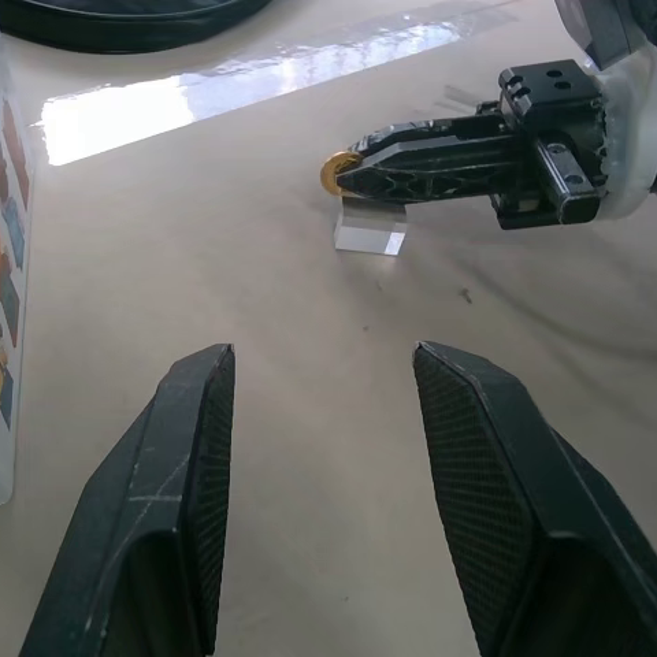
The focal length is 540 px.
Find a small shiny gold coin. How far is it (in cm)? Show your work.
Pixel: (344, 160)
Opposite edges: (328, 191), (347, 153)
Span in the image = √((347 - 328)² + (191 - 153)²) = 42 px
Real span ≈ 1.7 cm
Depth = focal length × real span / span in the image = 540 × 1.7 / 42 = 21.9 cm
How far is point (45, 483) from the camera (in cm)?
13.9
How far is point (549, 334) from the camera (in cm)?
19.7
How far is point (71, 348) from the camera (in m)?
0.170
